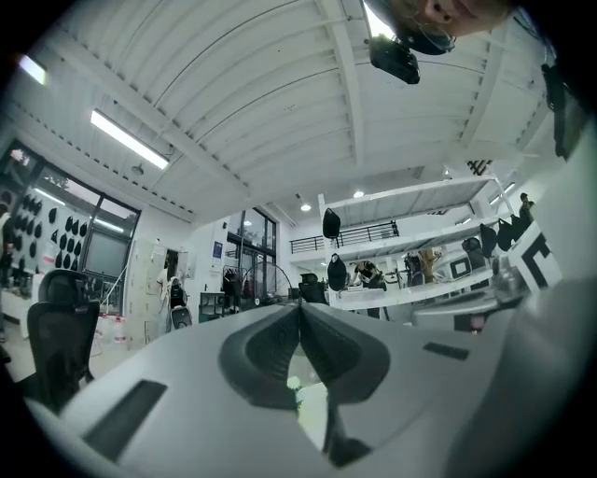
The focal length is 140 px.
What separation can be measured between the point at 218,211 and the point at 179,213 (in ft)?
3.496

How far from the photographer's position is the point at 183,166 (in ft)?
5.600

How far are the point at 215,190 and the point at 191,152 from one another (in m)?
1.061

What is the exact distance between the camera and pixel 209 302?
117.54 inches

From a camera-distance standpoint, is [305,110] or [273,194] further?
[273,194]

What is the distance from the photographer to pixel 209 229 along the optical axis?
350.9 centimetres

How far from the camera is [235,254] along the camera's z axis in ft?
15.178

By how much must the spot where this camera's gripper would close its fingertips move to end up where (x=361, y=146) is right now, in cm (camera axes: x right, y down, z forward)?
(77.4, -117.9, 138.1)

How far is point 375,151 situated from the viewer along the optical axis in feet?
5.699

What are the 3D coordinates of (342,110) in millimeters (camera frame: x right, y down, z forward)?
(493, -1405, 1220)

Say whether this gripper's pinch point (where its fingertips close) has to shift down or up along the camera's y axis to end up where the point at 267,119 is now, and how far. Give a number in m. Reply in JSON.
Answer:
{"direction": "up", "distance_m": 1.376}

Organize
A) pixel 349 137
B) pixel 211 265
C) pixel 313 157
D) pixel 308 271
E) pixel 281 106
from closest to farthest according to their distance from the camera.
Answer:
pixel 281 106 < pixel 349 137 < pixel 313 157 < pixel 211 265 < pixel 308 271

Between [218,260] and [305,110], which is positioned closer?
[305,110]

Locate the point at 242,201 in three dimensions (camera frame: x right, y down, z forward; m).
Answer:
(-1.059, -0.659, 2.489)

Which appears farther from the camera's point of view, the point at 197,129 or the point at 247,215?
the point at 247,215

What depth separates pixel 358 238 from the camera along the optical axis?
665.7 centimetres

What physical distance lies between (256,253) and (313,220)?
3585mm

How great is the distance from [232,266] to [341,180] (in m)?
3.994

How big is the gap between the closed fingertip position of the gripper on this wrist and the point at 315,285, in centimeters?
216.6

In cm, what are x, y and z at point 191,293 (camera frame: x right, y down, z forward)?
(-215.8, 115.9, 232.4)

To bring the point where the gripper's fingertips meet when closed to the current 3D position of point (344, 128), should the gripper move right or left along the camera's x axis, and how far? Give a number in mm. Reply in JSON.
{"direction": "right", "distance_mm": 560}

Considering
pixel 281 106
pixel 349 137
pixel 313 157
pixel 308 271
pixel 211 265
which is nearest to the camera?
pixel 281 106

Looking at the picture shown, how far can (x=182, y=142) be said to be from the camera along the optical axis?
3.951 feet

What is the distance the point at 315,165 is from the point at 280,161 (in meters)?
0.544

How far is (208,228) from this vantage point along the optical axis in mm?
3483

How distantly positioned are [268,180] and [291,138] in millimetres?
877

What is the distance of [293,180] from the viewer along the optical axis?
84.16 inches
